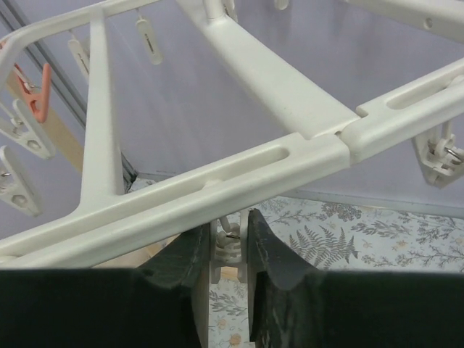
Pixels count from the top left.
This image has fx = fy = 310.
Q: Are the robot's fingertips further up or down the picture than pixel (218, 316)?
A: up
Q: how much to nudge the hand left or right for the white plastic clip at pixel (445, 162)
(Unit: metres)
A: right 0.096 metres
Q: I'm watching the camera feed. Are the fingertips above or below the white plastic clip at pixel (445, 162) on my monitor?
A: below
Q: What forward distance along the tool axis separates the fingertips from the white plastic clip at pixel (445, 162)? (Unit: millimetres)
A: 13 millimetres
